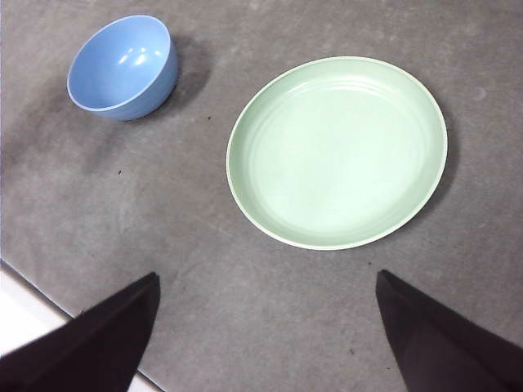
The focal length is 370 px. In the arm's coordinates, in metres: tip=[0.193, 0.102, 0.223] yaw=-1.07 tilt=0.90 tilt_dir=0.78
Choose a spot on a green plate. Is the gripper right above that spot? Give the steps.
Green plate: pixel (337, 151)
Going straight down, the gripper lands at: (349, 344)
Offset right in the picture ≈ 0.006 m, ignoring height (the point only appears left of the landing spot because of the viewpoint)
Offset up in the picture ≈ 0.172 m
Picture right, in the arm's axes = (cos(yaw), sin(yaw)) = (cos(-1.07), sin(-1.07)) = (0.480, -0.877)
Picture up, in the arm's axes = (-sin(yaw), cos(yaw)) = (0.877, 0.480)
Move = offset right × picture right + offset up × picture up = 0.006 × (0.480, -0.877) + 0.172 × (0.877, 0.480) = (0.154, 0.077) m
New position = tip + move = (0.193, 0.102) + (0.154, 0.077) = (0.347, 0.179) m
Length of the move = √(0.154² + 0.077²) = 0.172 m
Lined up (within 0.02 m)? 0.172 ≥ 0.02, so no
